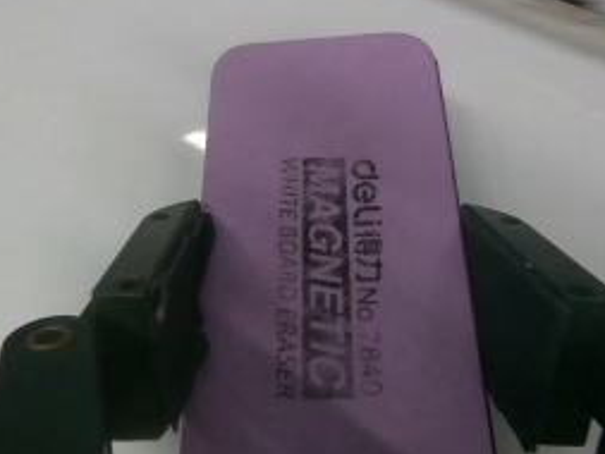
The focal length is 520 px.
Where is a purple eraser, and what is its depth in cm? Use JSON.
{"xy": [338, 416], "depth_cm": 7.6}
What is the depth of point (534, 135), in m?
0.134
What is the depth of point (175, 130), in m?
0.146
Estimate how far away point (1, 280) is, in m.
0.132
